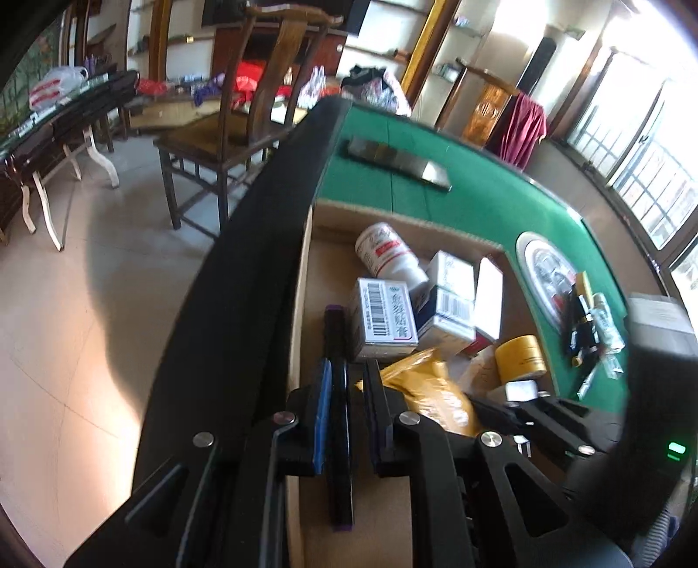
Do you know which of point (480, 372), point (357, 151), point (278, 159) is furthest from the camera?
point (357, 151)

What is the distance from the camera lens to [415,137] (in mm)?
451

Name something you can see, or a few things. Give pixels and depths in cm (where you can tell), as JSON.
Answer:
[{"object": "shallow cardboard box", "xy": [301, 280], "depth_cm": 16.3}, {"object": "black marker", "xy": [338, 420]}, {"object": "yellow packet", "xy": [430, 393], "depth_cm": 13.2}]

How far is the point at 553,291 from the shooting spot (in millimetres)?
296

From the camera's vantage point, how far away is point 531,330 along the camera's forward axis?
195 millimetres

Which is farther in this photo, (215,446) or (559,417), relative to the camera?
(559,417)

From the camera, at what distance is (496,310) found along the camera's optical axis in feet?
0.634

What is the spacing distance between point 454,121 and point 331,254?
1507 millimetres

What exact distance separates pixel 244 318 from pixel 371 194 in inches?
7.85

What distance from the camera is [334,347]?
6.31 inches

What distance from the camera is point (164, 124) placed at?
53.01 inches

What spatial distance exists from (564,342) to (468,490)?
29.9 centimetres

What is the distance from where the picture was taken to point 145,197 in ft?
3.689

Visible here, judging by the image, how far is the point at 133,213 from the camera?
1050 millimetres

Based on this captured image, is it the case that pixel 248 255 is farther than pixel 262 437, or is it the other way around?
pixel 248 255

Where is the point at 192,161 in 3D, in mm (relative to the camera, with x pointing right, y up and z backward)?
(-519, 446, -713)

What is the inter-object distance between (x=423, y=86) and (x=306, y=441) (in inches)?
87.59

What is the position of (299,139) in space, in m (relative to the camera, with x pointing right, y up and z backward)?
(-0.065, 0.212, -0.319)
